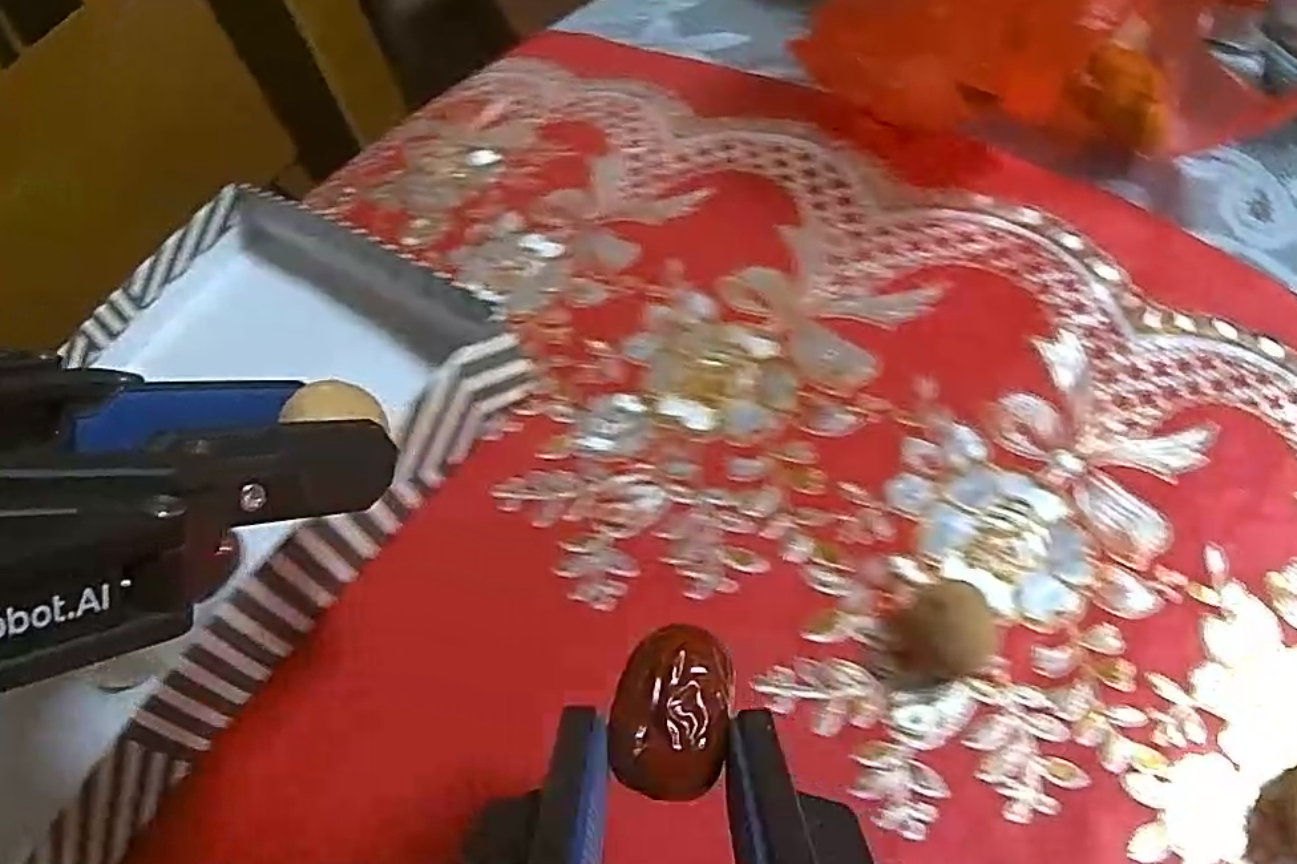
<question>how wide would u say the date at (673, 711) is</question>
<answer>1.8 cm or so.</answer>
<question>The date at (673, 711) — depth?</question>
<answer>Maybe 11.4 cm.</answer>
